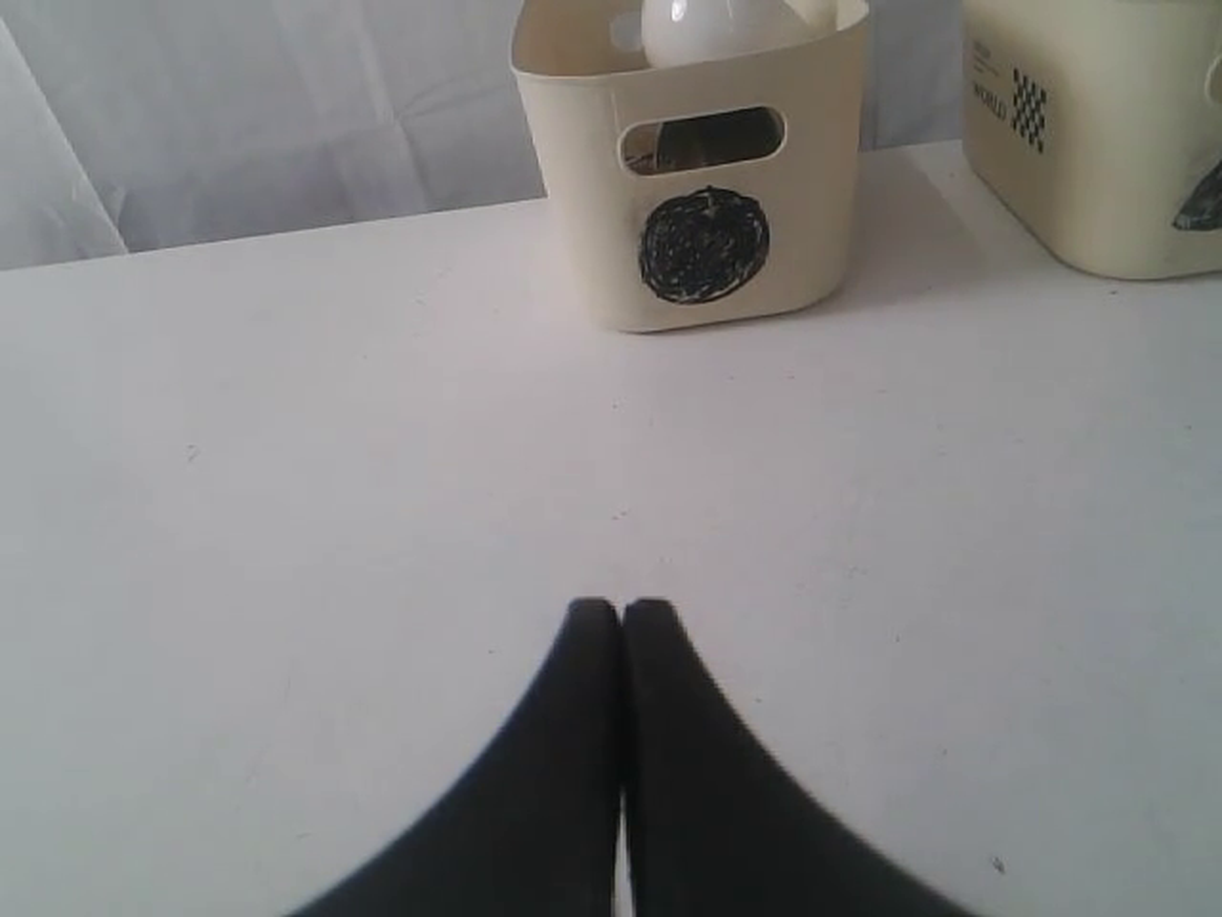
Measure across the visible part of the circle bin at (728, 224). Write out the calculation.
Actual size ≈ 15.8 cm
Edges: (541, 166), (856, 166)
Apparent size = 856 - 541 = 315 px
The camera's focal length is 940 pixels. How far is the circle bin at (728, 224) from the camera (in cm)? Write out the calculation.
Distance from the camera = focal length * actual size / apparent size = 940 * 15.8 / 315 = 47.1 cm
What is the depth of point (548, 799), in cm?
7.4
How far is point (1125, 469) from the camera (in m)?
0.375
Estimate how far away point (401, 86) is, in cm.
72.8
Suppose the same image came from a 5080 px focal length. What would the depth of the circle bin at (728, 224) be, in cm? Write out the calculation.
Distance from the camera = focal length * actual size / apparent size = 5080 * 15.8 / 315 = 254.8 cm
